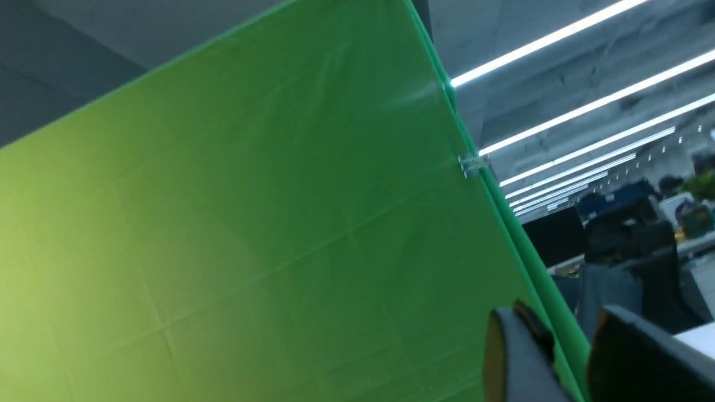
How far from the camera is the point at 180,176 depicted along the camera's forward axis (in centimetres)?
80.7

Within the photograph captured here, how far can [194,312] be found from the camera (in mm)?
782

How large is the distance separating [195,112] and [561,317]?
0.600m

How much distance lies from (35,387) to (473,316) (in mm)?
720

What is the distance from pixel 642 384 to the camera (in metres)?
0.087

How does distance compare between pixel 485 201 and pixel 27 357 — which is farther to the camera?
pixel 27 357

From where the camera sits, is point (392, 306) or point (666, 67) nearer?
point (392, 306)

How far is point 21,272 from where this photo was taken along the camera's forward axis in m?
0.875

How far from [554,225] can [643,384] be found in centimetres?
267.6

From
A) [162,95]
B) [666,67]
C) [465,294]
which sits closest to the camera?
[465,294]

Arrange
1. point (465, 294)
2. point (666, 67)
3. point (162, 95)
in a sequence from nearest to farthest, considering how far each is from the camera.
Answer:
point (465, 294), point (162, 95), point (666, 67)

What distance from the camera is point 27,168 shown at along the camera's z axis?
0.893m

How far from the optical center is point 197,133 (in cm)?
80.2

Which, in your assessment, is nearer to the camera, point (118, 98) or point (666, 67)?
point (118, 98)

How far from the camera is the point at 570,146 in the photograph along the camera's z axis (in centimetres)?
616.6

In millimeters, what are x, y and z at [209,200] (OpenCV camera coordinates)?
(-227, -1, 787)

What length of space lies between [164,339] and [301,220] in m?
0.289

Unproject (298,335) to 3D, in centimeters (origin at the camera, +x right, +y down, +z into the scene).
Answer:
(-8.4, 19.3, 73.1)

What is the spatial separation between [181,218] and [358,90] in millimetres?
340

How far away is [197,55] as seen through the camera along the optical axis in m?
0.808

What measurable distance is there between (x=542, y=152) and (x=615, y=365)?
662.1cm

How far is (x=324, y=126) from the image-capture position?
73.8 cm

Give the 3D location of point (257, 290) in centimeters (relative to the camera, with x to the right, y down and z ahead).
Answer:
(-14.7, 13.3, 75.5)
